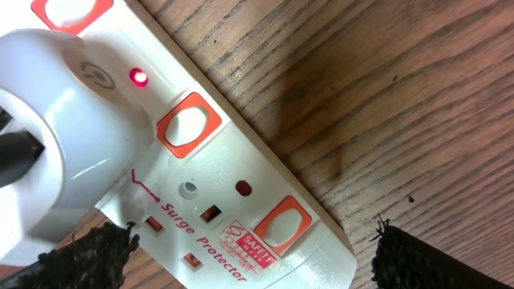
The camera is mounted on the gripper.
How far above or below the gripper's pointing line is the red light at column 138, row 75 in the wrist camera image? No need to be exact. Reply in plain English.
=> Jog 0.06 m up.
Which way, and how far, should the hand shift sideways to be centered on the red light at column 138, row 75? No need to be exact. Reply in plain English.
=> 0.04 m left or so.
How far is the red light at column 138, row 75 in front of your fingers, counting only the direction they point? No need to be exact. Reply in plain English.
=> I'd say 0.02 m.
